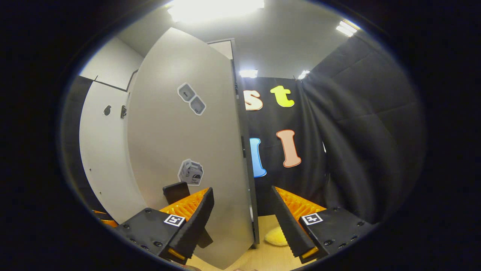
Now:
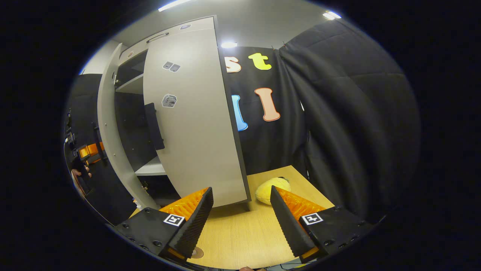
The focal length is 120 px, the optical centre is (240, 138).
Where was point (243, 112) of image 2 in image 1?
[262, 158]
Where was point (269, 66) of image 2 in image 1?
[292, 102]
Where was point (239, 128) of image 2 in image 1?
[255, 173]
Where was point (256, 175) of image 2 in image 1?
[268, 217]
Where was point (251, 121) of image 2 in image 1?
[270, 167]
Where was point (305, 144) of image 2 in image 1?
[323, 187]
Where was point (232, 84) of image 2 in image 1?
[252, 124]
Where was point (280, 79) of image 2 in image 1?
[303, 118]
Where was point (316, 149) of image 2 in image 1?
[334, 193]
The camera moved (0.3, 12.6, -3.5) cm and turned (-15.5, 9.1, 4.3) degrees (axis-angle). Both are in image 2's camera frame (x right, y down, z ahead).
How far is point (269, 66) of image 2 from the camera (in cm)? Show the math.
Match in image 1: (292, 102)
Lens distortion: too large to triangulate
Depth ≈ 91.5 cm
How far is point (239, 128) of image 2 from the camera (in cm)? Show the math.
Match in image 1: (255, 173)
Lens distortion: too large to triangulate
Depth ≈ 82.6 cm
